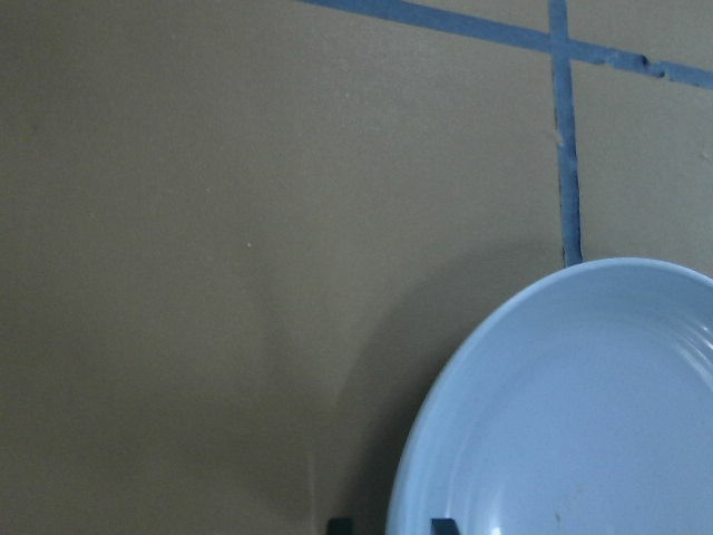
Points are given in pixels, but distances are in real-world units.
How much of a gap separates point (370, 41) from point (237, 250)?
0.097 m

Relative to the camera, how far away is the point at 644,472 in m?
0.204

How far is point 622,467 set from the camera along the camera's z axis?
201 mm

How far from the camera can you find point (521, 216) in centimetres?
21.0

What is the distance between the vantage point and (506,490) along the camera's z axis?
0.184 meters

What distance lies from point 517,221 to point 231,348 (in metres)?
0.122

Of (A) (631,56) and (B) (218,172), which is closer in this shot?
(B) (218,172)

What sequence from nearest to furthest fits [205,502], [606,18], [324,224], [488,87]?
[205,502] → [324,224] → [488,87] → [606,18]

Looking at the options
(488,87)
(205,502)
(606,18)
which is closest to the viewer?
(205,502)

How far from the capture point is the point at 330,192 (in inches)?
7.35

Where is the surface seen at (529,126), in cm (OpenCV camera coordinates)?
(7.2, -6.0, 21.7)

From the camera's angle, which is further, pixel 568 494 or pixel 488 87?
pixel 488 87

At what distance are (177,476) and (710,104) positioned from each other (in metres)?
0.284

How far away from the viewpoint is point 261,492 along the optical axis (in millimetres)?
164

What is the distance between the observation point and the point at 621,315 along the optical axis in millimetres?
205

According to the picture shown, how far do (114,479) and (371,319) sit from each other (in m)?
0.094

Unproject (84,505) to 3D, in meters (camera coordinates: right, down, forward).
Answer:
(-0.079, 0.068, 0.149)

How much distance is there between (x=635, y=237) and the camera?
226mm

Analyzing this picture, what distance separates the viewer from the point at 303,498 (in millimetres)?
167

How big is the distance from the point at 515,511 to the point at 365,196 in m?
0.124

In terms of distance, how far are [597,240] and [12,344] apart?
0.216 meters

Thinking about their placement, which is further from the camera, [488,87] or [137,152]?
[488,87]

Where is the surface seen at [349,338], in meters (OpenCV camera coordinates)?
(-0.003, 0.024, 0.181)
